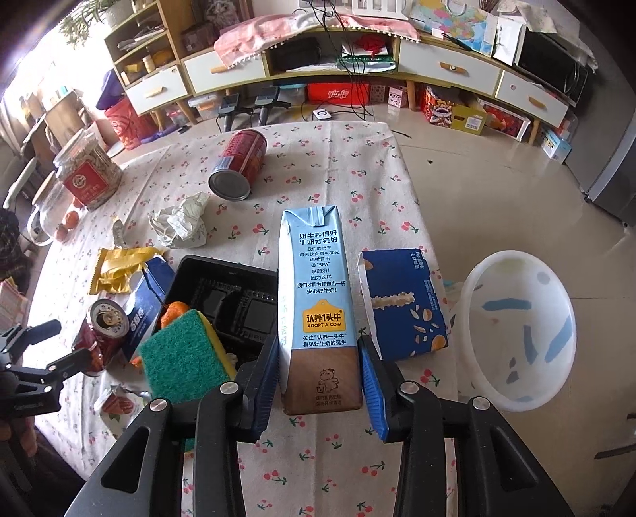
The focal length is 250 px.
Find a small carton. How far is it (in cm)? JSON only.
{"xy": [318, 367], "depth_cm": 10.5}
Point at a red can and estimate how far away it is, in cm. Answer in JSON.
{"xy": [233, 178], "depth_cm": 23.7}
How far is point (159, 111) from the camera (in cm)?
88.7
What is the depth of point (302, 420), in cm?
16.7
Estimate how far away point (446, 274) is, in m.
0.55
